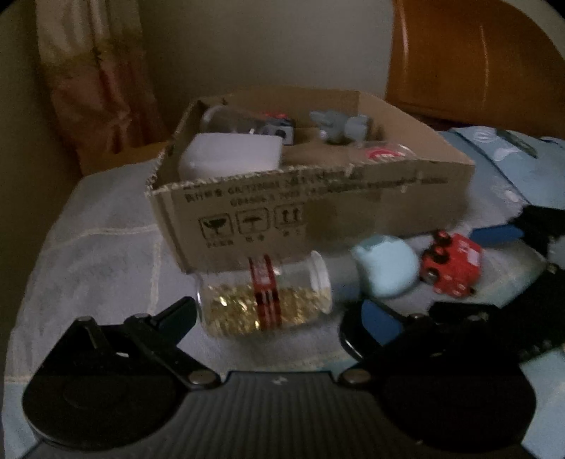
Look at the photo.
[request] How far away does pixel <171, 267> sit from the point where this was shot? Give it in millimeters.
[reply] Around 194 millimeters.
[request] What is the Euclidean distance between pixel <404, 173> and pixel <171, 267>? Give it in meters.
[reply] 0.185 meters or so.
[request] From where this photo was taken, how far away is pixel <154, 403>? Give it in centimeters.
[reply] Roughly 4.8 centimeters.
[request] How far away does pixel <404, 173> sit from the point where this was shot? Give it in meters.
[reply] Pixel <404, 173> sits about 0.160 meters away.
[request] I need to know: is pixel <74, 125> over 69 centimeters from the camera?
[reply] no
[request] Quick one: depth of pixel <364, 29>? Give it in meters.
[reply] I'd estimate 0.611 meters.
